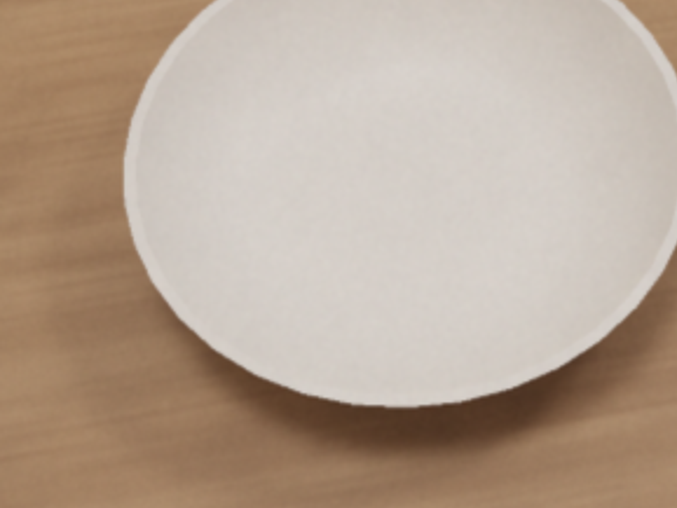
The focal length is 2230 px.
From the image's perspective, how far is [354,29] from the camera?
608 millimetres

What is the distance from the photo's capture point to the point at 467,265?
57.5cm

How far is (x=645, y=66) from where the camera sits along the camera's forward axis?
577 mm

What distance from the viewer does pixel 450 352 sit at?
55.9cm

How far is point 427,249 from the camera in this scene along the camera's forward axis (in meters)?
0.58
